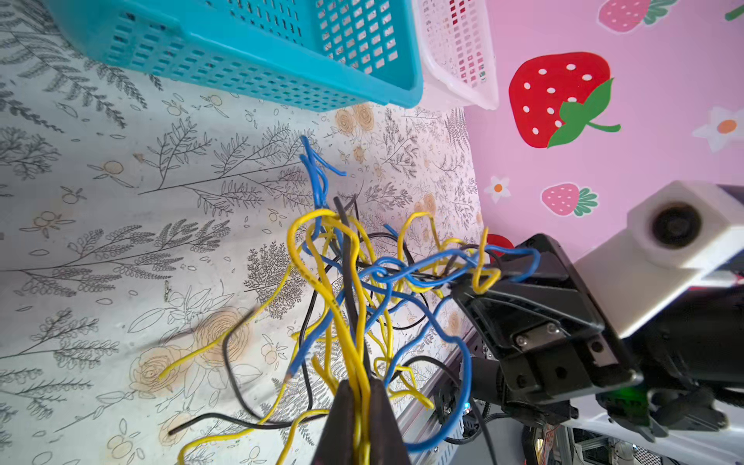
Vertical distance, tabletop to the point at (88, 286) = 0 inches.
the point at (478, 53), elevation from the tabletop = 3 inches.
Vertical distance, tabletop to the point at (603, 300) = 8 inches.
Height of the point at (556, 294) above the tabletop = 8 inches.
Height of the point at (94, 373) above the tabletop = 0 inches.
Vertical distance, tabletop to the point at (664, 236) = 9 inches.
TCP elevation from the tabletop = 6 inches.
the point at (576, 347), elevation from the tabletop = 8 inches.
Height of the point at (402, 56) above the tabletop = 4 inches.
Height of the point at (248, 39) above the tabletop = 4 inches.
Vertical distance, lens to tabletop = 9 inches.
